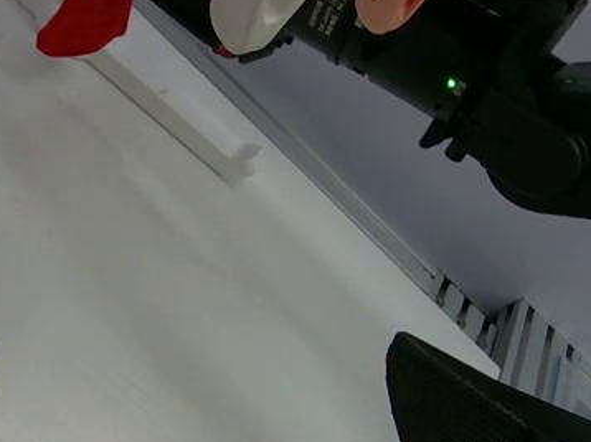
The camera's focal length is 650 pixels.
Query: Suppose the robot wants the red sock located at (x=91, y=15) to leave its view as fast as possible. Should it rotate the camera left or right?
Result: Right
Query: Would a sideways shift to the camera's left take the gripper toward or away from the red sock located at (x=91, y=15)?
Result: Toward
